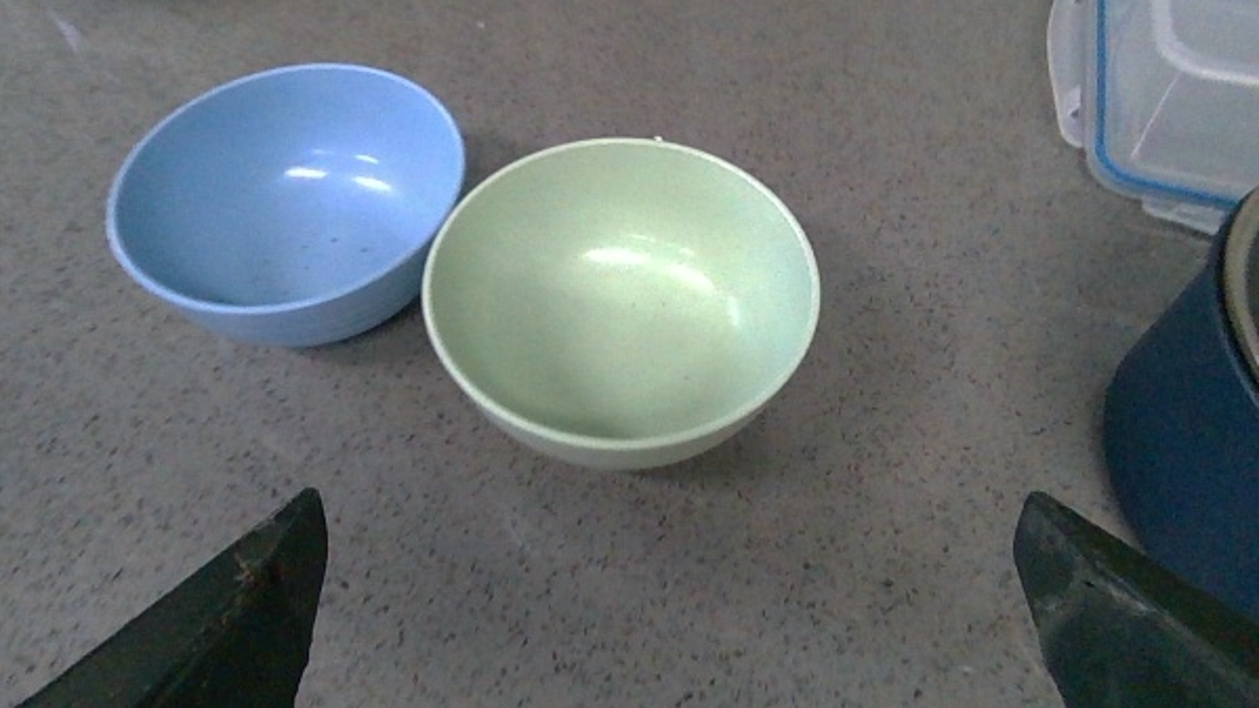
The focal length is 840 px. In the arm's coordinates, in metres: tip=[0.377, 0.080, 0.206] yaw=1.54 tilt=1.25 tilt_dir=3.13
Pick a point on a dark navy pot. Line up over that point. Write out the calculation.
Dark navy pot: pixel (1182, 400)
Going straight down, the gripper lands: below the picture
Offset right in the picture: about 0.171 m
Offset up in the picture: about 0.103 m
Picture right, in the arm's axes = (cos(yaw), sin(yaw)) = (cos(1.54), sin(1.54)) = (0.031, 1.000)
Picture up, in the arm's axes = (-sin(yaw), cos(yaw)) = (-1.000, 0.031)
Move = offset right * picture right + offset up * picture up = 0.171 * (0.031, 1.000) + 0.103 * (-1.000, 0.031) = (-0.098, 0.174) m
Target = tip + move = (0.377, 0.080) + (-0.098, 0.174) = (0.279, 0.254) m
Distance to move = sqrt((-0.098)^2 + 0.174^2) = 0.200 m
Lined up already (within 0.02 m)? 0.200 >= 0.02, so no
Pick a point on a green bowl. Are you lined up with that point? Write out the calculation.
Green bowl: pixel (621, 288)
Going straight down, the gripper lands: below the picture
Offset right in the picture: about -0.001 m
Offset up in the picture: about 0.189 m
Picture right, in the arm's axes = (cos(yaw), sin(yaw)) = (cos(1.54), sin(1.54)) = (0.031, 1.000)
Picture up, in the arm's axes = (-sin(yaw), cos(yaw)) = (-1.000, 0.031)
Move = offset right * picture right + offset up * picture up = -0.001 * (0.031, 1.000) + 0.189 * (-1.000, 0.031) = (-0.189, 0.005) m
Target = tip + move = (0.377, 0.080) + (-0.189, 0.005) = (0.188, 0.085) m
Distance to move = sqrt((-0.189)^2 + 0.005^2) = 0.189 m
Lined up (within 0.02 m)? 0.189 >= 0.02, so no
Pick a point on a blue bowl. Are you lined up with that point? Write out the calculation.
Blue bowl: pixel (280, 209)
Going straight down, the gripper lands: below the picture
Offset right in the picture: about -0.151 m
Offset up in the picture: about 0.233 m
Picture right, in the arm's axes = (cos(yaw), sin(yaw)) = (cos(1.54), sin(1.54)) = (0.031, 1.000)
Picture up, in the arm's axes = (-sin(yaw), cos(yaw)) = (-1.000, 0.031)
Move = offset right * picture right + offset up * picture up = -0.151 * (0.031, 1.000) + 0.233 * (-1.000, 0.031) = (-0.238, -0.144) m
Target = tip + move = (0.377, 0.080) + (-0.238, -0.144) = (0.139, -0.064) m
Distance to move = sqrt((-0.238)^2 + (-0.144)^2) = 0.278 m
Lined up (within 0.02 m)? 0.278 >= 0.02, so no
